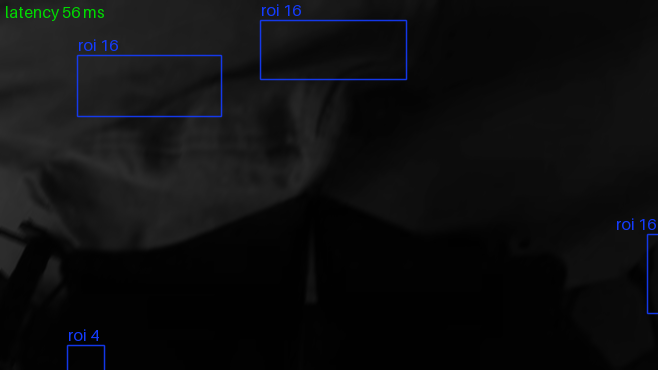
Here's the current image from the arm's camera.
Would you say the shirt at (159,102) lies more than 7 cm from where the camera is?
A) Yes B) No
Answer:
A)
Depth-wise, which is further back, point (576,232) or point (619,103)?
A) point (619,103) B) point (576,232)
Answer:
B)
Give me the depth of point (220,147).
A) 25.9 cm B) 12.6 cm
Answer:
B)
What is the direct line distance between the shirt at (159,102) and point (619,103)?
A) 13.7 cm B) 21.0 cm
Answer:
B)
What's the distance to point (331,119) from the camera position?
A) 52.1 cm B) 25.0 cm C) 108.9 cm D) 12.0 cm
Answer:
D)
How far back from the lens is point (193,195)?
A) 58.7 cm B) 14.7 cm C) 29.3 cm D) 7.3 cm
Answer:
B)
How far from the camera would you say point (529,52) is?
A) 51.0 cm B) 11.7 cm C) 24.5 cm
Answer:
B)
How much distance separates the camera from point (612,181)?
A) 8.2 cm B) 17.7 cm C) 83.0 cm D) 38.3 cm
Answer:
B)
